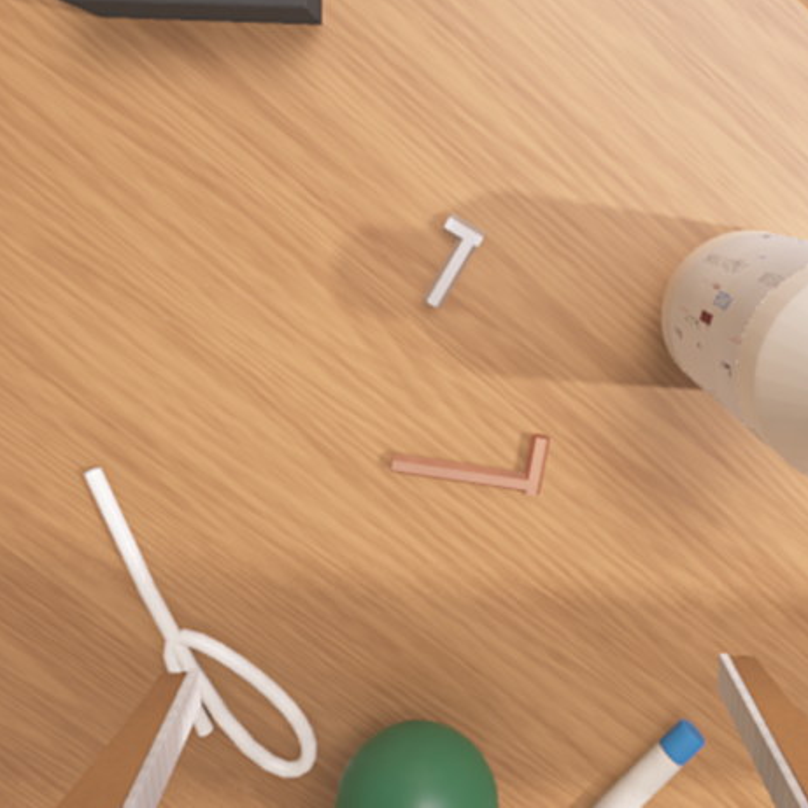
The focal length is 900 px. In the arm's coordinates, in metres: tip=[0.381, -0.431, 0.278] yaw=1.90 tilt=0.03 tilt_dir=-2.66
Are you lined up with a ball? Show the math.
Ball: at (418, 770)
Spot straight below the gripper: (453, 356)
Offset right in the picture ≈ -0.017 m
Offset up in the picture ≈ -0.151 m
Picture right, in the arm's axes = (cos(yaw), sin(yaw)) = (cos(1.90), sin(1.90)) = (-0.323, 0.946)
Picture up, in the arm's axes = (-sin(yaw), cos(yaw)) = (-0.946, -0.323)
Move = offset right × picture right + offset up × picture up = -0.017 × (-0.323, 0.946) + (-0.151) × (-0.946, -0.323) = (0.148, 0.033) m
New position = tip + move = (0.381, -0.431) + (0.148, 0.033) = (0.529, -0.398) m
Length of the move = √(0.148² + 0.033²) = 0.152 m
Lined up (within 0.02 m)? 0.152 ≥ 0.02, so no
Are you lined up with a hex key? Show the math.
Hex key: at (454, 258)
Spot straight below the gripper: (453, 356)
Offset right in the picture ≈ 0.002 m
Offset up in the picture ≈ 0.039 m
Picture right, in the arm's axes = (cos(yaw), sin(yaw)) = (cos(1.90), sin(1.90)) = (-0.323, 0.946)
Picture up, in the arm's axes = (-sin(yaw), cos(yaw)) = (-0.946, -0.323)
Move = offset right × picture right + offset up × picture up = 0.002 × (-0.323, 0.946) + 0.039 × (-0.946, -0.323) = (-0.038, -0.011) m
New position = tip + move = (0.381, -0.431) + (-0.038, -0.011) = (0.343, -0.442) m
Length of the move = √((-0.038)² + (-0.011)²) = 0.040 m
Lined up (within 0.02 m)? 0.040 ≥ 0.02, so no
